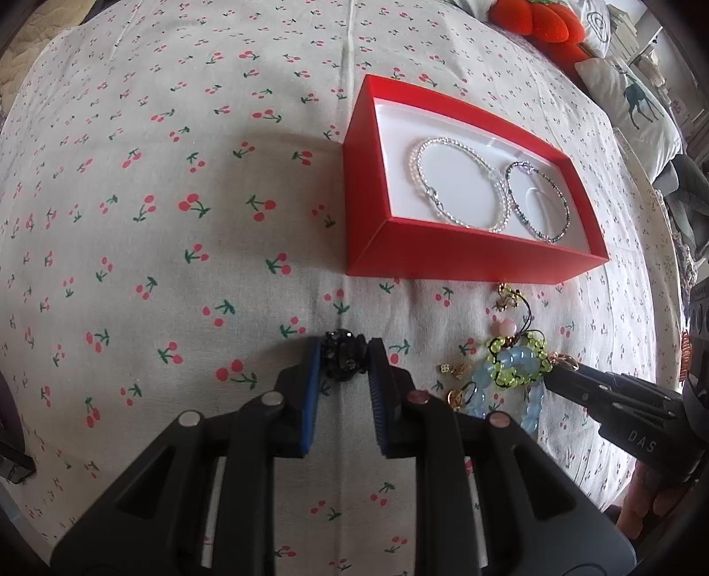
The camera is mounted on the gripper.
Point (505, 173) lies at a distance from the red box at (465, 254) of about 0.08 m.
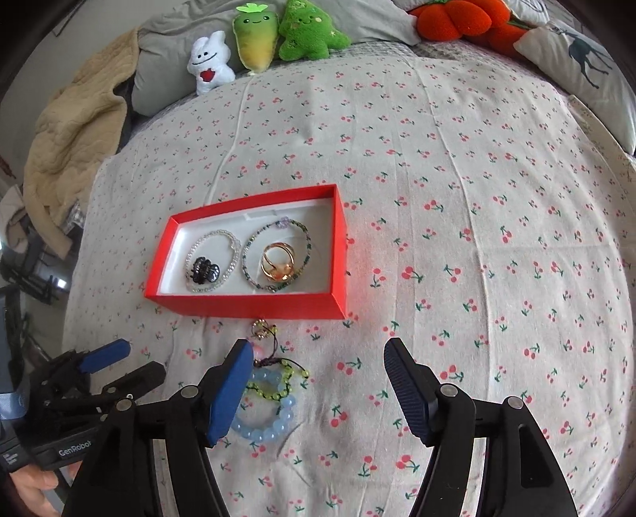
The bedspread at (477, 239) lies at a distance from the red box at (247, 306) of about 0.21 m.
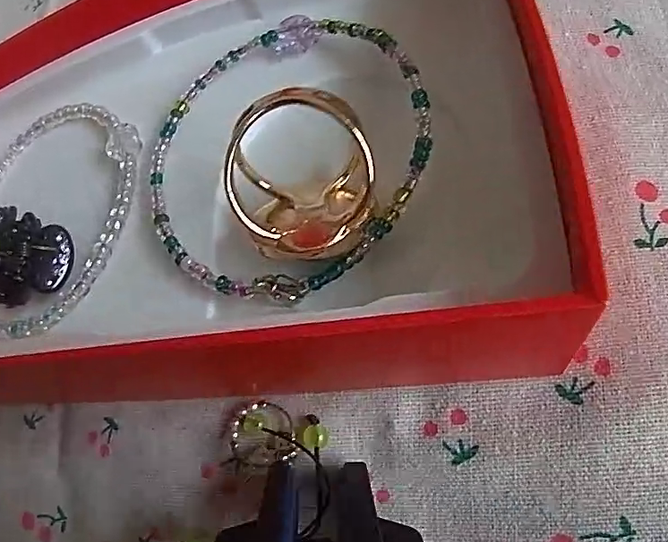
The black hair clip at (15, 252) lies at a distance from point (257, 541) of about 0.08 m.
